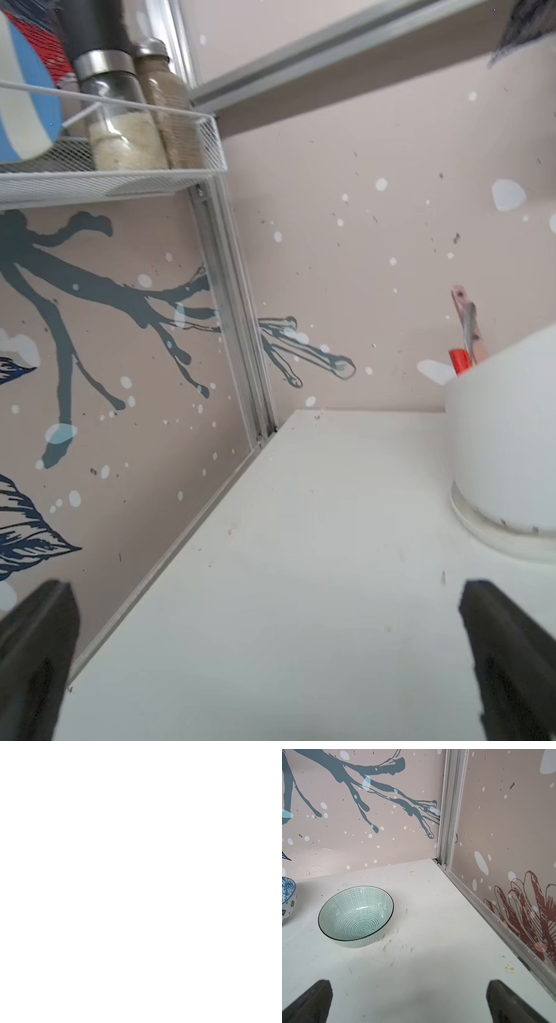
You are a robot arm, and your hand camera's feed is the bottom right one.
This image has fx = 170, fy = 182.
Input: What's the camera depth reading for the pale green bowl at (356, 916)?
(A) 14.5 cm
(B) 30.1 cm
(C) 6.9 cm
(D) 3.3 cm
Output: (B) 30.1 cm
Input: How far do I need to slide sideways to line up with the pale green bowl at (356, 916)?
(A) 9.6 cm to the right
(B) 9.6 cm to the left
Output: (B) 9.6 cm to the left
